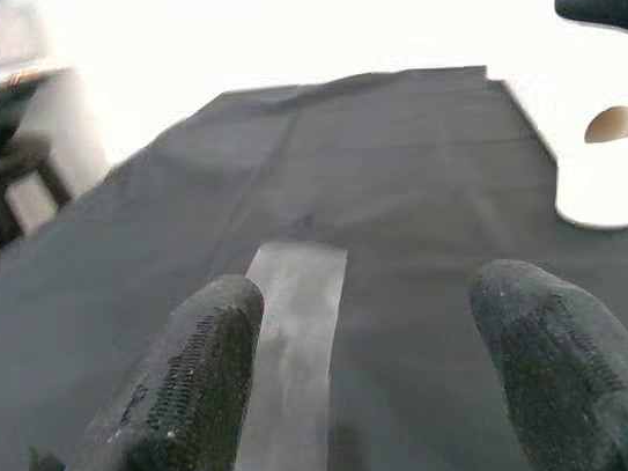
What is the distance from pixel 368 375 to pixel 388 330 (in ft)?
0.113

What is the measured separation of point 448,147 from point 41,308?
401 mm

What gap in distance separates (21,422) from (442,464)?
0.655 ft

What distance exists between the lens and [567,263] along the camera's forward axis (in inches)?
11.04

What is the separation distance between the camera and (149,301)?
1.046ft

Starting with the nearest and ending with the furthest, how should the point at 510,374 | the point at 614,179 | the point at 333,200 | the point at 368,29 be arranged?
1. the point at 510,374
2. the point at 614,179
3. the point at 333,200
4. the point at 368,29

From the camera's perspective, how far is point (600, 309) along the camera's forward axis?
0.071m

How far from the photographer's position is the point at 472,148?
48.9 centimetres

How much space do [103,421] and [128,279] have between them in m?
0.306

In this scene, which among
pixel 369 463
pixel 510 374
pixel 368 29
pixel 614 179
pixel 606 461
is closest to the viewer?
pixel 606 461

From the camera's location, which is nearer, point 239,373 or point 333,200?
point 239,373

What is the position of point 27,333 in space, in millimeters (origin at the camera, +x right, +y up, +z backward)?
(-179, -61, -302)

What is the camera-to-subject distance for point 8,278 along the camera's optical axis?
1.216 ft

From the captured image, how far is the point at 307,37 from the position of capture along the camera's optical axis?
854 millimetres

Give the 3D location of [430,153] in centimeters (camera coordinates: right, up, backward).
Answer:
(12.4, 8.7, -49.4)

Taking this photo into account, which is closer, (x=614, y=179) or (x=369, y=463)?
(x=369, y=463)

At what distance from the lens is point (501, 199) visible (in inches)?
14.81

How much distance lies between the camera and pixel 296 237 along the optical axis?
37.2 cm

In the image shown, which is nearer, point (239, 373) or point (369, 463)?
point (239, 373)

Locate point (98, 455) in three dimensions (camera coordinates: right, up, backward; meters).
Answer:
(-0.026, -0.026, -0.058)

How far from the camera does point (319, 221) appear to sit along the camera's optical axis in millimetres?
393

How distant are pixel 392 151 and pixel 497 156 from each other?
11.3 centimetres
